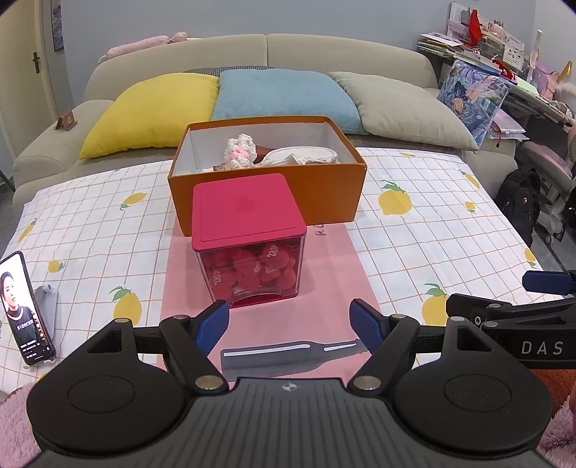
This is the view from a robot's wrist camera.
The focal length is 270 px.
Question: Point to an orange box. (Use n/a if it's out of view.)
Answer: column 329, row 195

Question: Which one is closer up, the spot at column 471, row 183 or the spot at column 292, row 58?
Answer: the spot at column 471, row 183

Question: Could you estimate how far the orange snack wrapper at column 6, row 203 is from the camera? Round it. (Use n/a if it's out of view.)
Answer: n/a

